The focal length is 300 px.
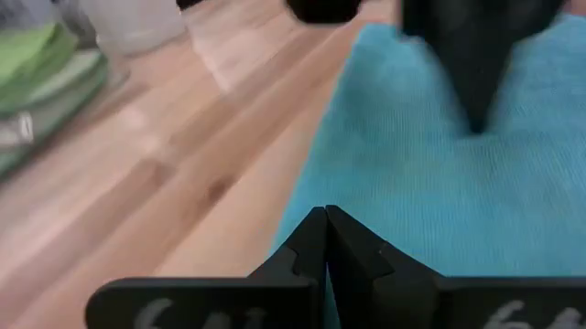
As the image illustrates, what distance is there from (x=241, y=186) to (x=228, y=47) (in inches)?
9.25

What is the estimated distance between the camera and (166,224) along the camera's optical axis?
15.6 centimetres

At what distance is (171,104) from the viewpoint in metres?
0.262

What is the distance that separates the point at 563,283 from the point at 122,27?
45.8cm

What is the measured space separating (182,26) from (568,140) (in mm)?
443

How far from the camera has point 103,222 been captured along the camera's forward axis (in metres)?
0.166

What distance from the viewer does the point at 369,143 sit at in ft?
0.455

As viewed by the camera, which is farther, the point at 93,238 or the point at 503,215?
the point at 93,238

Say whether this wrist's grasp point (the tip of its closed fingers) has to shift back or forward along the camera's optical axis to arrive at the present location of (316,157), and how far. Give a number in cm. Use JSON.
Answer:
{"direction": "forward", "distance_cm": 2.9}

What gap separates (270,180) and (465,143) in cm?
9.8

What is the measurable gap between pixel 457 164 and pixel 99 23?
43.4 cm

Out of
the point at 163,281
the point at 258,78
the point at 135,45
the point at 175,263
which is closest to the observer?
the point at 163,281

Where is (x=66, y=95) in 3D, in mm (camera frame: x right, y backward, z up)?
(-214, -274, 67)

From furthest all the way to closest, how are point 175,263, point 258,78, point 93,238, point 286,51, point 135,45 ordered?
point 135,45 > point 286,51 > point 258,78 > point 93,238 > point 175,263

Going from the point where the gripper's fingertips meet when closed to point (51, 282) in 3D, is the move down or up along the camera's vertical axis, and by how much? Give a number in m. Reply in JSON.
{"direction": "down", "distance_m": 0.037}

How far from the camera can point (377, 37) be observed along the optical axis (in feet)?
0.677

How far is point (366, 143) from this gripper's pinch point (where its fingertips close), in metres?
0.048

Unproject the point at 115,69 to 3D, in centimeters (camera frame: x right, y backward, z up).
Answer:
(-22.1, -36.1, 12.0)

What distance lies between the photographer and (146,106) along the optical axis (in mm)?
268

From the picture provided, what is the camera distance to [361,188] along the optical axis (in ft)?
0.399

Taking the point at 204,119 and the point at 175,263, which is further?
the point at 204,119

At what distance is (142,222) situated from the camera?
16.0cm

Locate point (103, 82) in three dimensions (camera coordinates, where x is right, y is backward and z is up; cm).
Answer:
(-21.0, -32.0, 9.2)

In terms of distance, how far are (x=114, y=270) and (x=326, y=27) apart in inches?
12.01

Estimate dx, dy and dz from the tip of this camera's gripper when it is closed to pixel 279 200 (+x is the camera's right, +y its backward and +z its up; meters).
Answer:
(-0.018, -0.044, 0.002)

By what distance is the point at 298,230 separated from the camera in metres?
0.083

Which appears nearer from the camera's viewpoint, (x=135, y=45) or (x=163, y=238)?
(x=163, y=238)
